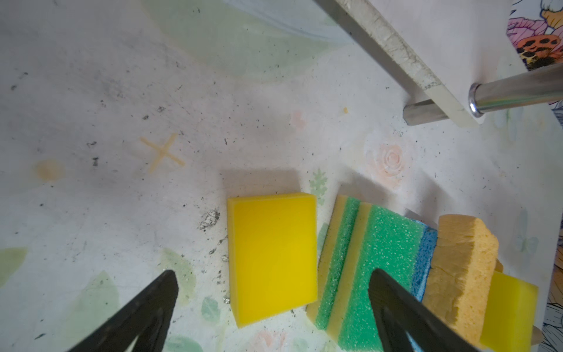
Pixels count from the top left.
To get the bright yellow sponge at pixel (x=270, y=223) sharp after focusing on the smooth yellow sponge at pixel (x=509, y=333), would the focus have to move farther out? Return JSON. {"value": "no"}
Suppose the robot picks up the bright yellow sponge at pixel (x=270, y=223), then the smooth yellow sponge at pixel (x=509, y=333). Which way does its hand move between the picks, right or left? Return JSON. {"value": "right"}
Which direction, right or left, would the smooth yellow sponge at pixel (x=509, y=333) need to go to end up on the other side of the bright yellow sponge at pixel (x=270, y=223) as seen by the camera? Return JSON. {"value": "left"}
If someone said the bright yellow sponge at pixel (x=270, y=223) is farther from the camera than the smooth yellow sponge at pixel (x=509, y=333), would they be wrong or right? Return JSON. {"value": "wrong"}
